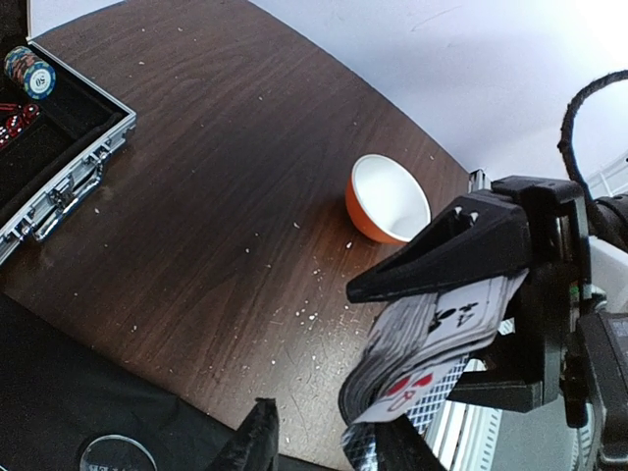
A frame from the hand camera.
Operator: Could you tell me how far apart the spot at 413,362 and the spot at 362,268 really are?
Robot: 0.292 metres
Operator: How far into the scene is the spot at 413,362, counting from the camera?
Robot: 0.090 metres
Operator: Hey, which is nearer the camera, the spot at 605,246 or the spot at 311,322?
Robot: The spot at 605,246
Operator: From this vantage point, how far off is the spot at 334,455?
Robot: 0.267 metres
